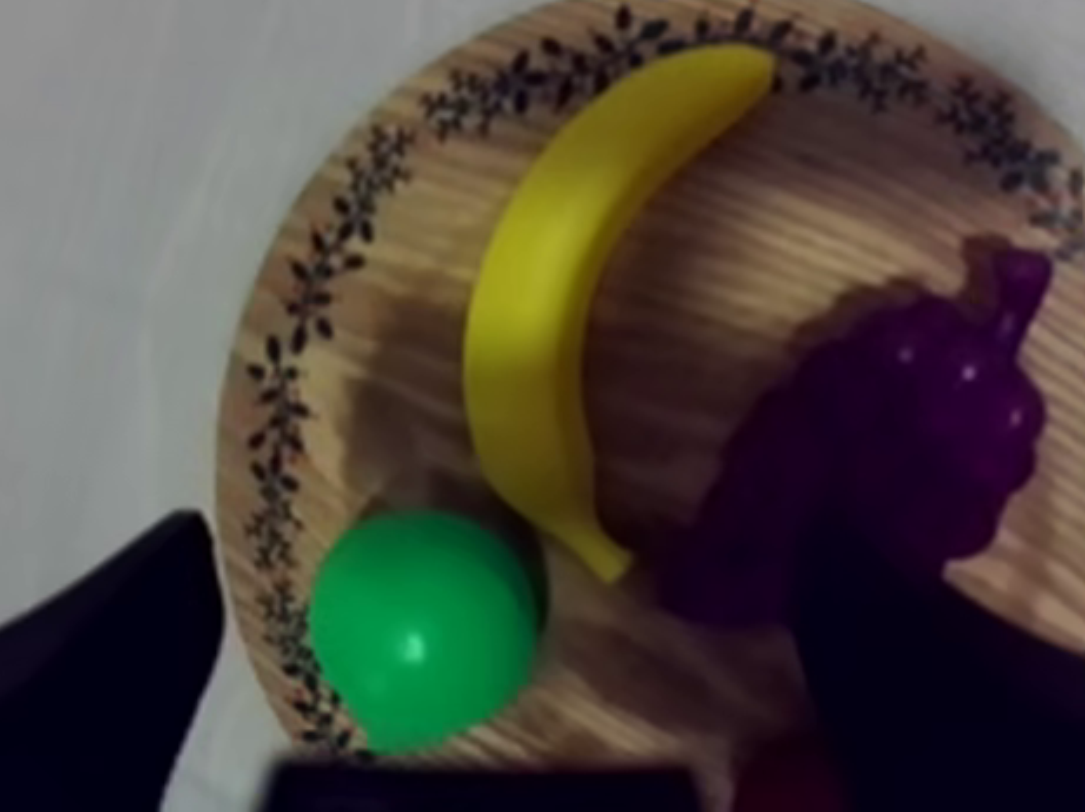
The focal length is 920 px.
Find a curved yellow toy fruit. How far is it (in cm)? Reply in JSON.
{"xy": [620, 149], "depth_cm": 22.5}
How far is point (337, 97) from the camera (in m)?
0.290
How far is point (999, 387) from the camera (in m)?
0.191
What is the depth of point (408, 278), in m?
0.277
